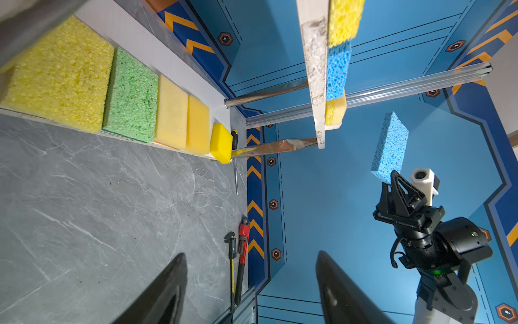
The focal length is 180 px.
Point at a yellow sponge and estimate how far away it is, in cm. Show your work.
Pixel: (58, 82)
Edge pixels: (49, 119), (79, 20)
Size in pixels = √((79 - 49)² + (119 - 20)²) = 103 px
Actual size ≈ 12.2 cm
Depth = focal length · actual size / size in pixels = 180 · 12.2 / 103 = 21.3 cm
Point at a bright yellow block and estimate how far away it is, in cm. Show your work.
Pixel: (198, 137)
Edge pixels: (197, 154), (200, 101)
Size in pixels = √((200 - 197)² + (154 - 101)²) = 53 px
Actual size ≈ 11.4 cm
Depth = focal length · actual size / size in pixels = 180 · 11.4 / 53 = 38.7 cm
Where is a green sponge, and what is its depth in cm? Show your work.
Pixel: (130, 112)
Edge pixels: (127, 136), (137, 60)
Size in pixels = √((137 - 127)² + (136 - 60)²) = 77 px
Actual size ≈ 11.7 cm
Depth = focal length · actual size / size in pixels = 180 · 11.7 / 77 = 27.4 cm
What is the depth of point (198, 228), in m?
0.497
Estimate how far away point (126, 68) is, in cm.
26.5
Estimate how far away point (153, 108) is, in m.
0.300
